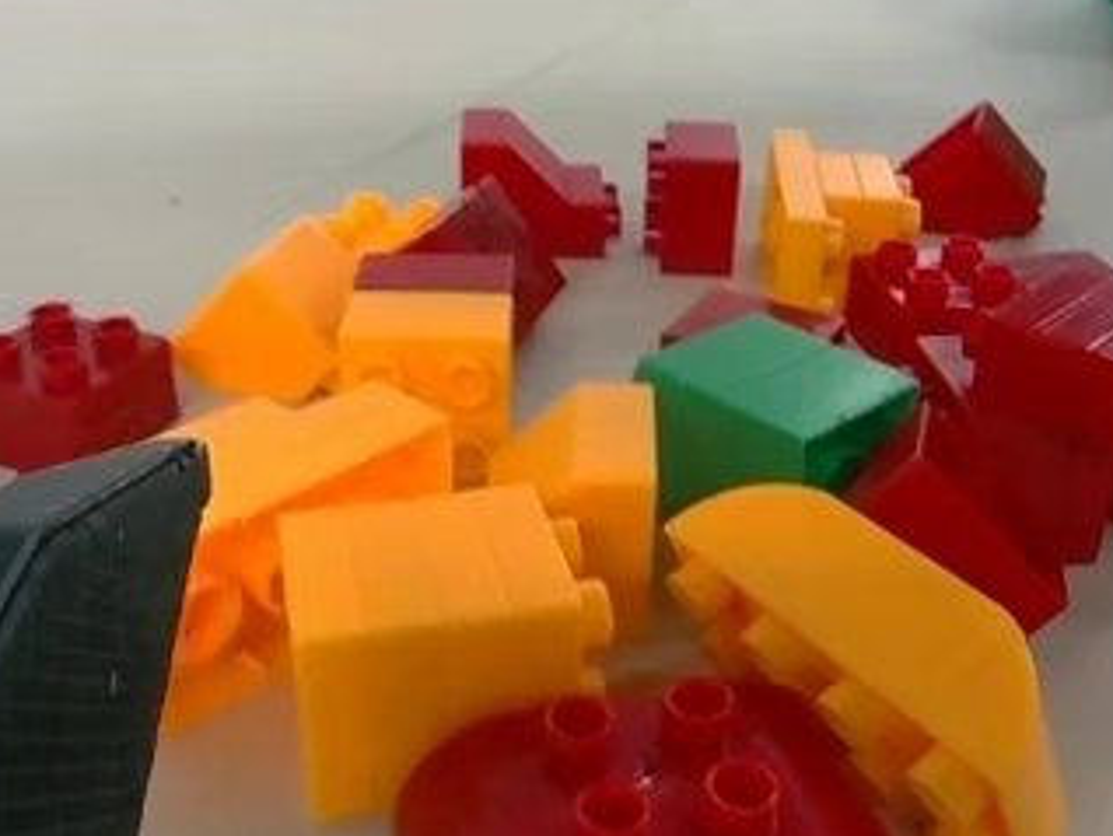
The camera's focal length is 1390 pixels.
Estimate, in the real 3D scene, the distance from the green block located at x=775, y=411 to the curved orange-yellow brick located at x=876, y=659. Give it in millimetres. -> 57 mm.
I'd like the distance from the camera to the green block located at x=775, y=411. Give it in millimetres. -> 212 mm.
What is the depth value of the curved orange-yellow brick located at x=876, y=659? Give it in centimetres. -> 16.3 cm.
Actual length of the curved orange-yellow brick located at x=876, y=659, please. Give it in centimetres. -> 5.8 cm.
